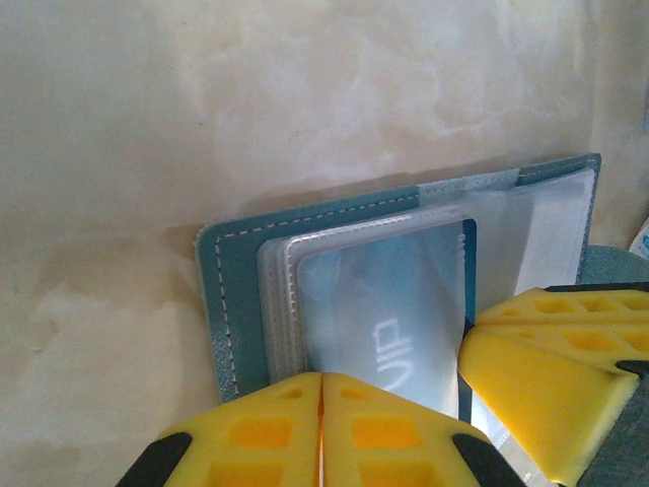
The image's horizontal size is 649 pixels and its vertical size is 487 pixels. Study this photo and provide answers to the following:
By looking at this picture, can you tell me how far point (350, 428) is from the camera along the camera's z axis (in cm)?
6.6

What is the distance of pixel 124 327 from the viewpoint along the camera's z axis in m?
0.07

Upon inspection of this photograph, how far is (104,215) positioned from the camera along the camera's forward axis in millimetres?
68

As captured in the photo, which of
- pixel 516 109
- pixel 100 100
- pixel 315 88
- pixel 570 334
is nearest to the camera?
pixel 100 100

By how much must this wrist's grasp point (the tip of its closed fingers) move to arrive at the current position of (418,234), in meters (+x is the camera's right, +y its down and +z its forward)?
(0.024, -0.037, 0.005)

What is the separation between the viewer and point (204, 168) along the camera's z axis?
0.247 feet

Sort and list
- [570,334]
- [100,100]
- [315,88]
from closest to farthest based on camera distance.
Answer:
[100,100] → [315,88] → [570,334]

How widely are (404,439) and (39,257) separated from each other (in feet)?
0.23

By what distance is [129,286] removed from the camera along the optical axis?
73 millimetres

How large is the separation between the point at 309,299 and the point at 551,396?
6.4cm

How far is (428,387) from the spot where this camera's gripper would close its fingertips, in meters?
0.04

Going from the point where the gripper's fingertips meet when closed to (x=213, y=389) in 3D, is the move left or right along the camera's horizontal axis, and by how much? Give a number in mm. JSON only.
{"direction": "left", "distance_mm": 24}

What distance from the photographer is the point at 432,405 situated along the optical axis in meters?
0.12

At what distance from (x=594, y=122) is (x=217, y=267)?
160 mm

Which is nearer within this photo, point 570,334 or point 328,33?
point 328,33

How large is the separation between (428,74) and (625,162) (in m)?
0.14

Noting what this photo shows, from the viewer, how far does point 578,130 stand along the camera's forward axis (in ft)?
0.49

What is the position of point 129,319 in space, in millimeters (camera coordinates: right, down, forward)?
(-35, 14, 74)

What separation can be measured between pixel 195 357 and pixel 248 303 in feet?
0.05

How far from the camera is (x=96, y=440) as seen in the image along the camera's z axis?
3.01 inches

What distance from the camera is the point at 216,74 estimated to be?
0.07 meters

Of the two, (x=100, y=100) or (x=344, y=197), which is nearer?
(x=100, y=100)

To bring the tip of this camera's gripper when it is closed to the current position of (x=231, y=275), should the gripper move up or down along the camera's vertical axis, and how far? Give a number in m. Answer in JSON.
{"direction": "up", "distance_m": 0.029}

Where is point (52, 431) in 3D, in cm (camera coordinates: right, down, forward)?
(-4.8, 3.3, 7.2)

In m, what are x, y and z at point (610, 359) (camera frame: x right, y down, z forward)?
(0.068, 0.026, 0.092)

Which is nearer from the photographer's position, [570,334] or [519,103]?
[570,334]
